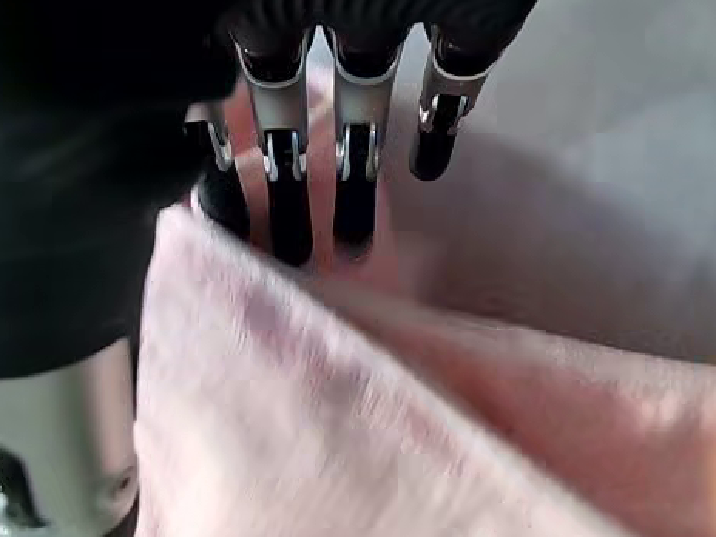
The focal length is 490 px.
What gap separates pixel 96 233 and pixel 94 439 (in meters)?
0.03

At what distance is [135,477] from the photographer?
7.9cm

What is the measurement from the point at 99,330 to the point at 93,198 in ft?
0.06

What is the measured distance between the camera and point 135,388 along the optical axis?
0.07m

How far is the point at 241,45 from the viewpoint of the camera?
97mm

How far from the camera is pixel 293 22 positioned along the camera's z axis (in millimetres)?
78

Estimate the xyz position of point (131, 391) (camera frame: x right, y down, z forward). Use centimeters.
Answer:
(-3.4, 1.8, 7.0)

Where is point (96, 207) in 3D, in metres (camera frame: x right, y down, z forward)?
(-0.028, -0.007, 0.051)

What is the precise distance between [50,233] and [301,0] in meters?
0.05

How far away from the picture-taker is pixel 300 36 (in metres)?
0.11

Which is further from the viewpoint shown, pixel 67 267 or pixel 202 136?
pixel 202 136

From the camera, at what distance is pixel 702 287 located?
231 mm

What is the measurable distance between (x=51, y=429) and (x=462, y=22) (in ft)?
0.28

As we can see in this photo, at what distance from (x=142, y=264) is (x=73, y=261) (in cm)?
1.2

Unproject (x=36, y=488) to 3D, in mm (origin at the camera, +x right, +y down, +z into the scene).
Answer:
(-43, 29, 62)

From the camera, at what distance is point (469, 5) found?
0.08 meters

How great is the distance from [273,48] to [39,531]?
3.87 inches

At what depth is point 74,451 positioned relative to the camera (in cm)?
6.3

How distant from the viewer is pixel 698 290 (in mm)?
233

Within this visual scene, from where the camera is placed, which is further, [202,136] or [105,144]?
[202,136]

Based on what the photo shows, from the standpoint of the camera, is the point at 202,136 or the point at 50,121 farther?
the point at 202,136
